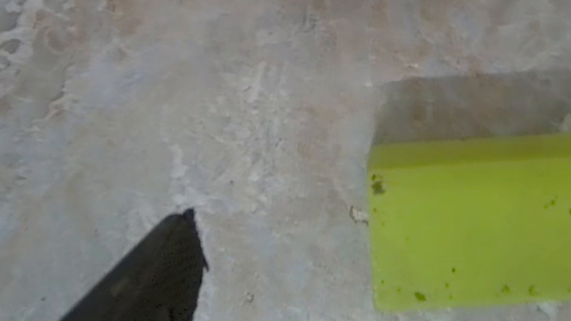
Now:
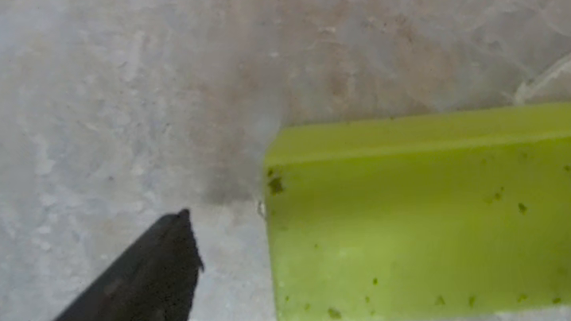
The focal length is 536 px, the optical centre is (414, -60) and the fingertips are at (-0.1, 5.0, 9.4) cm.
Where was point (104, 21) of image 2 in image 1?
[234, 53]
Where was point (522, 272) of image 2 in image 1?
out of view
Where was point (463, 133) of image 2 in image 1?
[521, 153]
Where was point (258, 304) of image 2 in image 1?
[347, 295]
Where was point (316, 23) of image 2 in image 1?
[403, 60]
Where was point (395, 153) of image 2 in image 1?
[471, 165]
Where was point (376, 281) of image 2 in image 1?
[454, 270]
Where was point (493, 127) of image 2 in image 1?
[547, 148]
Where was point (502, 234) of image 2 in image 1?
[555, 235]
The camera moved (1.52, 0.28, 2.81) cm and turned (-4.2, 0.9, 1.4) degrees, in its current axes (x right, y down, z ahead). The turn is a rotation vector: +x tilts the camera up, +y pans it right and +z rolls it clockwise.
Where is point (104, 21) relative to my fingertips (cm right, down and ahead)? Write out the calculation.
Match in image 1: (234, 53)
Lens distortion: small
With the camera's turn undone = (234, 53) rotated by (4.2, -0.9, -1.4) degrees = (229, 17)
Disparity in x = 229 - 104 = 125 px
Pixels from centre = 229 - 414 = -185 px
Depth = (focal length * move right - pixels from centre * move ahead) / disparity = (536 * 1.52 - (-185) * 2.81) / 125 = (814.72 - (-519.85)) / 125 = 1334.57 / 125 = 10.7 cm
Right of the camera = (x - centre x) * depth / focal length = (104 - 414) * 10.7 / 536 = -6.2 cm
Down from the camera = (y - centre y) * depth / focal length = (21 - (-60)) * 10.7 / 536 = 1.6 cm
Offset = (right, down, depth) - fingertips = (-6.2, 1.6, 10.7) - (-0.1, 5.0, 9.4) = (-6.1, -3.4, 1.3) cm
Between the fingers? no
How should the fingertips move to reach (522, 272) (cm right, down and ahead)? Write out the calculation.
Match in image 1: out of view, so can't triangulate
Estimated depth ≈ 9.5 cm
Right of the camera ≈ 1.9 cm
Down from the camera ≈ 5.5 cm
Offset = (right, down, depth) - fingertips = (1.9, 5.5, 9.5) - (-0.1, 5.0, 9.4) = (2.0, 0.5, 0.1) cm
Between the fingers? maybe
